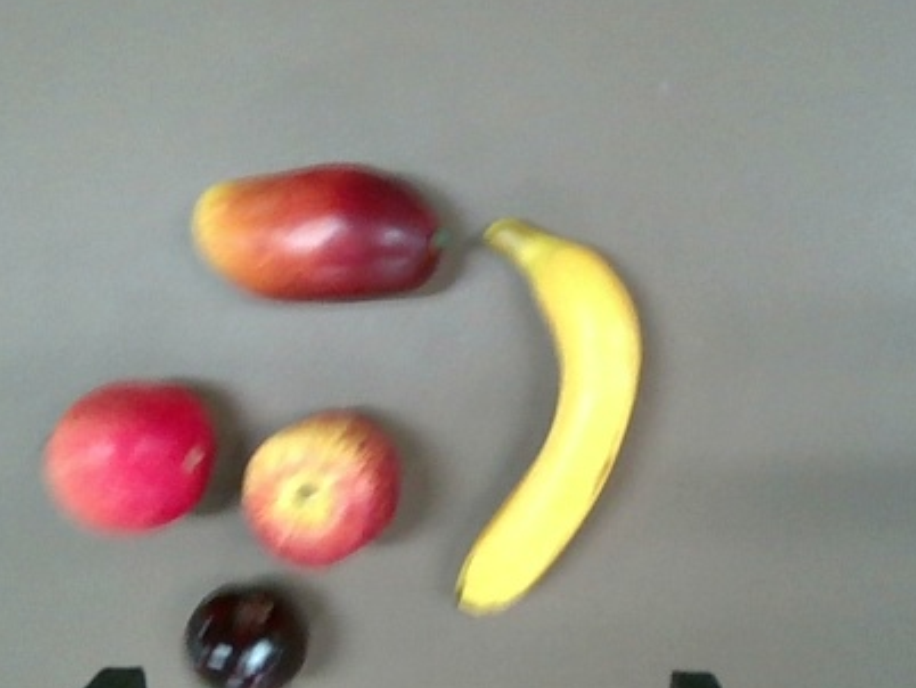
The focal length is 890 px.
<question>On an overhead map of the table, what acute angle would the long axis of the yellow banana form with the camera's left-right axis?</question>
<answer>86°</answer>
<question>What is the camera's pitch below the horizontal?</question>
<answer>79°</answer>
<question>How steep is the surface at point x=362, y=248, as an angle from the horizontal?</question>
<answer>21°</answer>
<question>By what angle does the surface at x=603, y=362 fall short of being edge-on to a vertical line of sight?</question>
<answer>78°</answer>
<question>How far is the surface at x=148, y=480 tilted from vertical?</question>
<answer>55°</answer>
